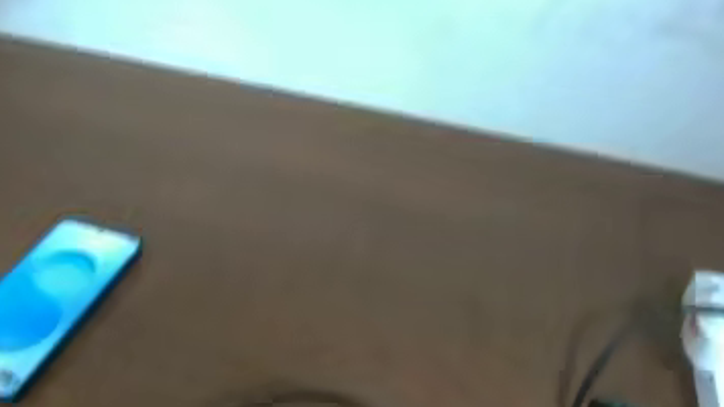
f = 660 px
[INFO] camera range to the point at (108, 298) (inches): 17.6
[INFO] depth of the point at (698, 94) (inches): 25.4
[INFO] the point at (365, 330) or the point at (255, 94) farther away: point at (255, 94)
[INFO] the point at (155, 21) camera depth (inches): 28.5
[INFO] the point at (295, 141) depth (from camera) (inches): 25.5
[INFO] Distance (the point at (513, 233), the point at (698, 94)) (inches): 9.2
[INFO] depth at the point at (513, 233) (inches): 22.4
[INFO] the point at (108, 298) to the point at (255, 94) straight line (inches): 13.2
